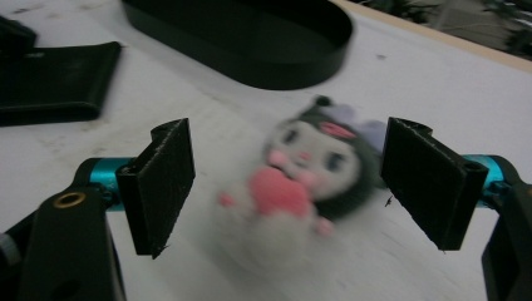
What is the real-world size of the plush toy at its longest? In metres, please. 0.107m
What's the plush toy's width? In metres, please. 0.054m
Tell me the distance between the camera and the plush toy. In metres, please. 0.139m
